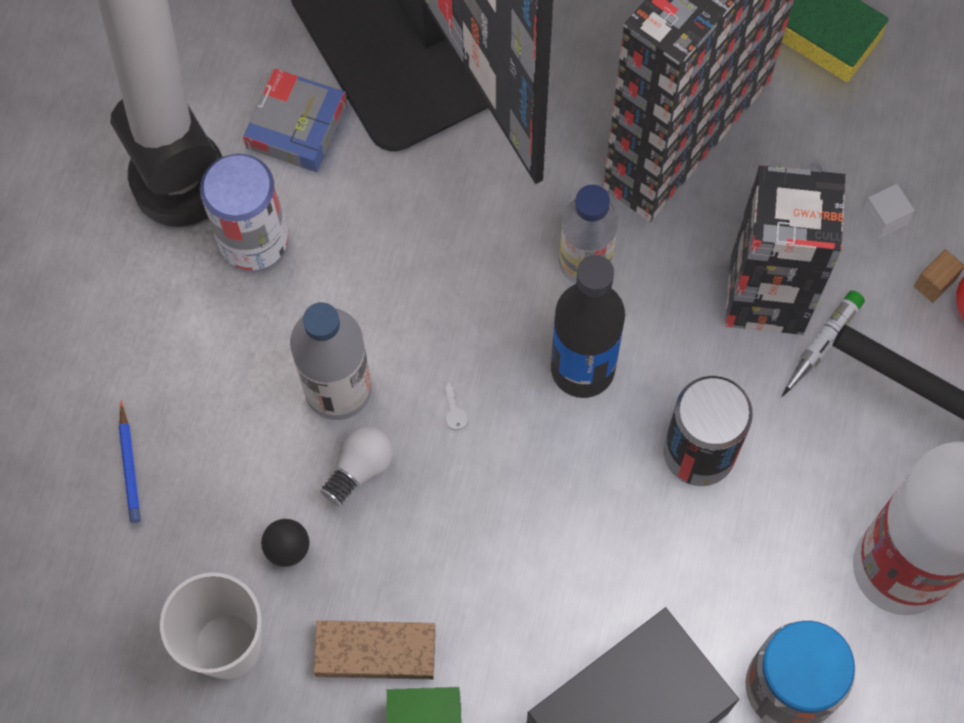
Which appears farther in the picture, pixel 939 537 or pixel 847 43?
pixel 847 43

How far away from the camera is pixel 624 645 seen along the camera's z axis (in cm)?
153.3

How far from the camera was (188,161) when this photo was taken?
1655 mm

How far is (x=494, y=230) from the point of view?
1750 mm

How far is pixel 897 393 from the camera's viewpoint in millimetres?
1692

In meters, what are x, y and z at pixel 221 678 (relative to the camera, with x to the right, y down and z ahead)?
(-0.225, 0.274, 1.595)

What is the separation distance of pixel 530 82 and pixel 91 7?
0.58m

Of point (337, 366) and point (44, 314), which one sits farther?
point (44, 314)

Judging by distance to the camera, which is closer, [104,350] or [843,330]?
[843,330]

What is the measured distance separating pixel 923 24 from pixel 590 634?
69.5 cm

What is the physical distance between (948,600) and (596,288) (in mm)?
443

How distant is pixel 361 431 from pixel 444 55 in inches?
15.85

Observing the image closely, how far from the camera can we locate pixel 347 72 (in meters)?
1.80

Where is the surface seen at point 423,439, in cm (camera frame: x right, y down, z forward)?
(-5.4, 7.1, 168.0)

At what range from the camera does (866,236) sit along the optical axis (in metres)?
1.75

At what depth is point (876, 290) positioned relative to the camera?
5.663 feet

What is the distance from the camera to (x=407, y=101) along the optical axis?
5.857 feet
